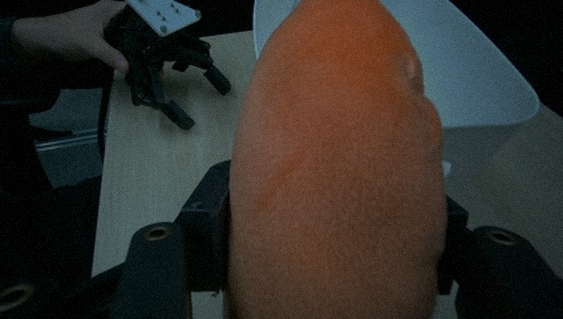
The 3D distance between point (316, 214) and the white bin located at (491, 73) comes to twenty-five centimetres.
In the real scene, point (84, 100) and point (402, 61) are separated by one hundred sixty-six centimetres, point to point.
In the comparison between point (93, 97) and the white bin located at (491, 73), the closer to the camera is the white bin located at (491, 73).
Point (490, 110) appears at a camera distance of twenty-three centimetres.
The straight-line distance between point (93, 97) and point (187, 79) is one hundred twenty-four centimetres.
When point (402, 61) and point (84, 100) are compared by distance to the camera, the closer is point (402, 61).
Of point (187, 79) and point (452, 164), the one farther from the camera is point (187, 79).
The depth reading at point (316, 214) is six centimetres.
